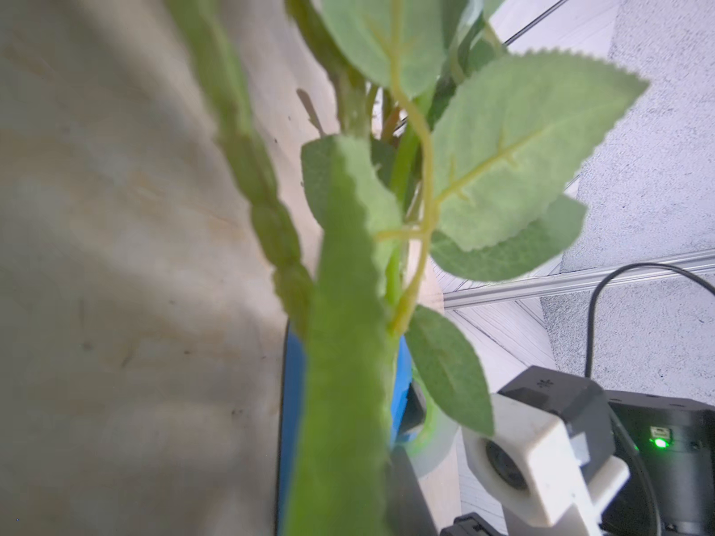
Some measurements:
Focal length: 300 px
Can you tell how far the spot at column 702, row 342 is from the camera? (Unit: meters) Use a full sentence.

The spot at column 702, row 342 appears at a camera distance of 0.523 meters.

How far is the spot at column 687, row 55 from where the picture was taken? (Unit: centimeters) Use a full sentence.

The camera sees the spot at column 687, row 55 at a depth of 34.4 centimeters.

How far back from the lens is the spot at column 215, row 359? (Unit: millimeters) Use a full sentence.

In camera coordinates, the spot at column 215, row 359 has a depth of 88 millimeters.

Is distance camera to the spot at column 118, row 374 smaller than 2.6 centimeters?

no

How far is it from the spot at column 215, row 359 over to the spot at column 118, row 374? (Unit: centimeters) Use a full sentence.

The spot at column 215, row 359 and the spot at column 118, row 374 sit about 2.6 centimeters from each other.

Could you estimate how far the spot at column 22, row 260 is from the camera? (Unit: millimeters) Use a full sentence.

The estimated depth of the spot at column 22, row 260 from the camera is 53 millimeters.

